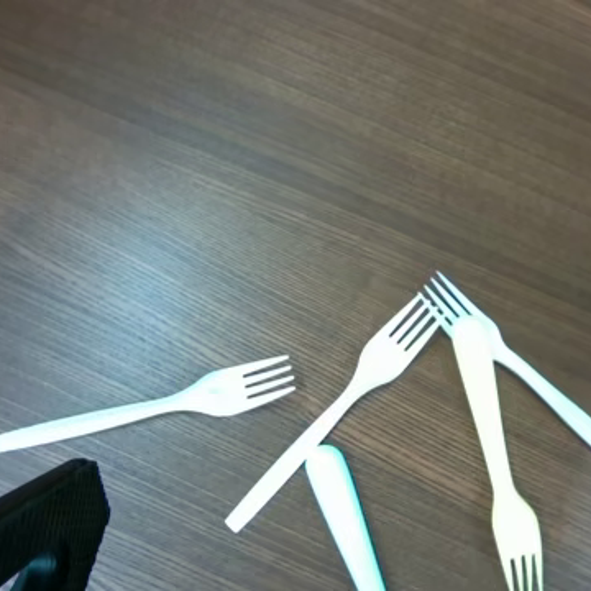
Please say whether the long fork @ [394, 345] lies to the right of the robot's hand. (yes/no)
yes

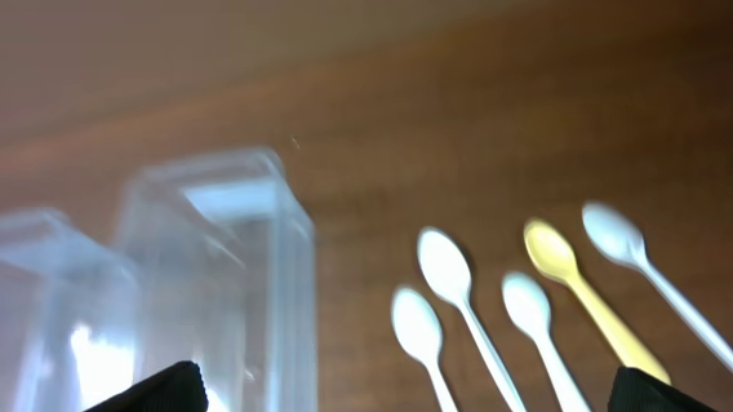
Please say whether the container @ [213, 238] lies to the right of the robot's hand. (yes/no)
no

